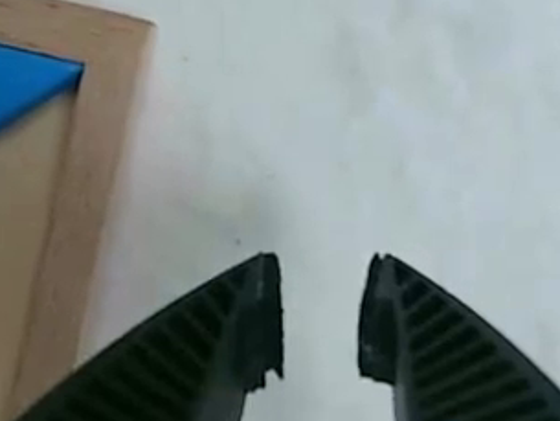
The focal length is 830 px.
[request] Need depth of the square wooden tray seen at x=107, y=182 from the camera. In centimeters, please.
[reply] About 15 centimetres
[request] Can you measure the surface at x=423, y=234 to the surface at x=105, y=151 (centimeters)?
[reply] About 6 centimetres
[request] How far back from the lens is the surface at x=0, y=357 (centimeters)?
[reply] About 16 centimetres
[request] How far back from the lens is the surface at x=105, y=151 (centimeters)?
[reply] About 15 centimetres
